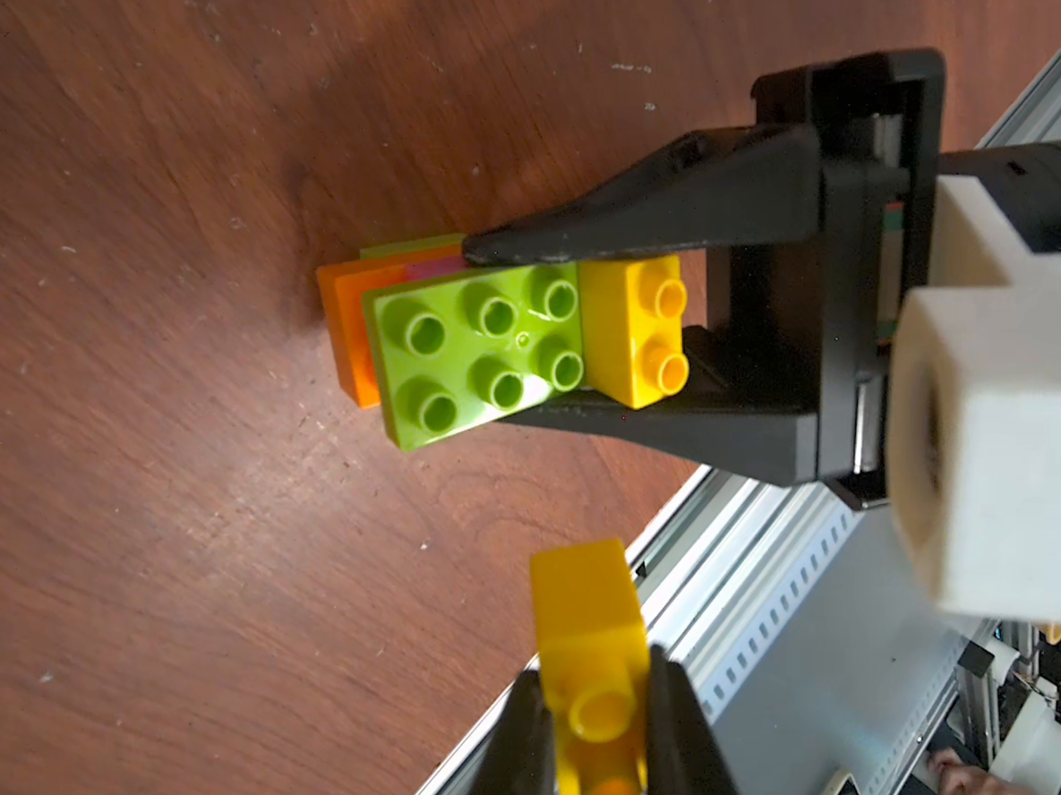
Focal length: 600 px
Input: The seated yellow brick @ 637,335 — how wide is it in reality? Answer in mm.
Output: 24 mm
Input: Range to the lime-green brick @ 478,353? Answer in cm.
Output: 13.9 cm
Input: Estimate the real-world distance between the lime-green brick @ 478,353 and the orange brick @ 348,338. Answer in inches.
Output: 1.5 in
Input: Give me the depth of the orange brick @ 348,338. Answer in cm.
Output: 15.4 cm
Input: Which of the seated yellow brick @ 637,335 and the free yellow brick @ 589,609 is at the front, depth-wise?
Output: the free yellow brick
